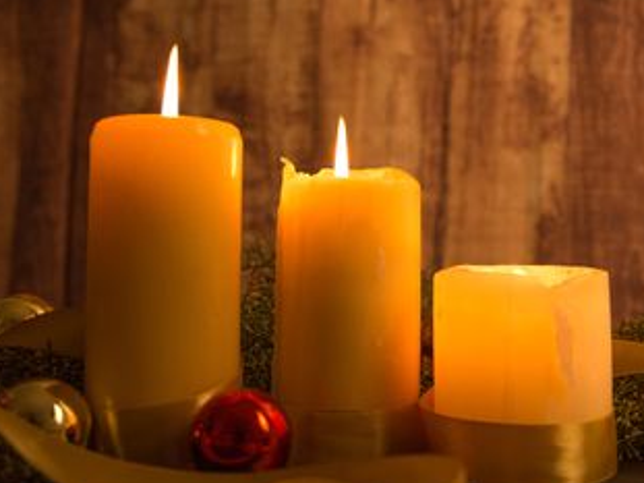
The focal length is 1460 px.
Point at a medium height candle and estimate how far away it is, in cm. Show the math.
Pixel: (160, 276)
Edges: (152, 459), (172, 48)
Apparent size = √((172 - 152)² + (459 - 48)²) = 411 px
Actual size ≈ 17.2 cm
Depth = focal length × actual size / apparent size = 1460 × 17.2 / 411 = 61.1 cm
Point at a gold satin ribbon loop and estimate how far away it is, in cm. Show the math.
Pixel: (524, 450)
Edges: (429, 438), (616, 463)
Apparent size = √((616 - 429)² + (463 - 438)²) = 189 px
Actual size ≈ 8.0 cm
Depth = focal length × actual size / apparent size = 1460 × 8.0 / 189 = 61.8 cm
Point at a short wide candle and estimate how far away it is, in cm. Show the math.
Pixel: (522, 345)
Edges: (435, 332), (609, 355)
Apparent size = √((609 - 435)² + (355 - 332)²) = 176 px
Actual size ≈ 7.5 cm
Depth = focal length × actual size / apparent size = 1460 × 7.5 / 176 = 62.2 cm
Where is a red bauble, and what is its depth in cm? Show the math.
Pixel: (241, 432)
Edges: (191, 436), (290, 430)
Apparent size = √((290 - 191)² + (436 - 430)²) = 99 px
Actual size ≈ 4.1 cm
Depth = focal length × actual size / apparent size = 1460 × 4.1 / 99 = 60.5 cm
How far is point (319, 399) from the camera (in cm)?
63.1
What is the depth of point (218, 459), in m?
0.600
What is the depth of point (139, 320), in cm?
60.7
